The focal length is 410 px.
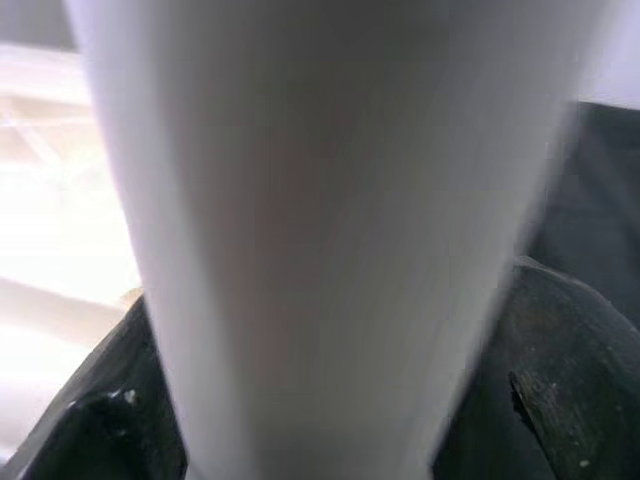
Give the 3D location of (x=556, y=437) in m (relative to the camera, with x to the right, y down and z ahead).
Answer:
(0.038, 0.031, 0.064)

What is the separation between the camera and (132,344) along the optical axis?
0.201ft

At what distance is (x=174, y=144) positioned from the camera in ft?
0.223

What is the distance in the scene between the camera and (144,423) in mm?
60

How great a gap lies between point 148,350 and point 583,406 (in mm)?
66

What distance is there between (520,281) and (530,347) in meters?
0.011

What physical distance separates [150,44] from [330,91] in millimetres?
46

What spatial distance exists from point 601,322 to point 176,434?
68 mm

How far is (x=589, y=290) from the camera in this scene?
0.066 m

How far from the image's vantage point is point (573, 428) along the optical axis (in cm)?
6.1

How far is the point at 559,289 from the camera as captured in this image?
6.5 centimetres

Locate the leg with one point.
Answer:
[329,200]

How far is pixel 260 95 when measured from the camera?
0.177 ft

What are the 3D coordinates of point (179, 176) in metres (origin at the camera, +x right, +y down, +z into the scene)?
(-0.023, -0.010, 0.066)

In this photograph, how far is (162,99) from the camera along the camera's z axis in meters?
0.073
